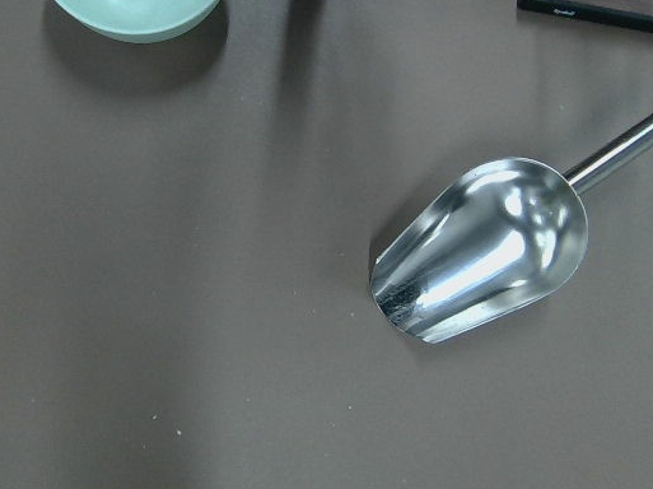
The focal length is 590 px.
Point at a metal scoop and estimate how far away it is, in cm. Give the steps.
Location: (498, 241)
Endpoints: (506, 157), (564, 282)
Size in the image = √((564 - 506)² + (282 - 157)²) = 138 px
Physical size ≈ 9.1 cm
Depth = focal length × physical size / size in the image = 590 × 9.1 / 138 = 38.9 cm
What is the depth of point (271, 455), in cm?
40.0
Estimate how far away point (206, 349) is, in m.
0.41
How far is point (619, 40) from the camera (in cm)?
45.9
